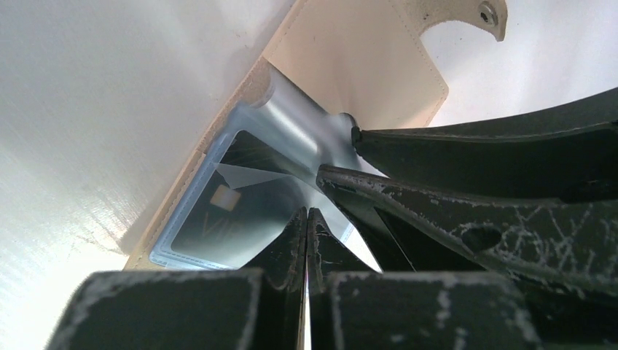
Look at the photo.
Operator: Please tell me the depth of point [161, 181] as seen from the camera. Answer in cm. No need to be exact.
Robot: 12cm, roughly.
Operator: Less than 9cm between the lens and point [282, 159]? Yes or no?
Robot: no
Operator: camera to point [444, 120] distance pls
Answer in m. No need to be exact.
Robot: That's 0.19m.
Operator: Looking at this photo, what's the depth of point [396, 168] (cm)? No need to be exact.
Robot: Close to 14cm.
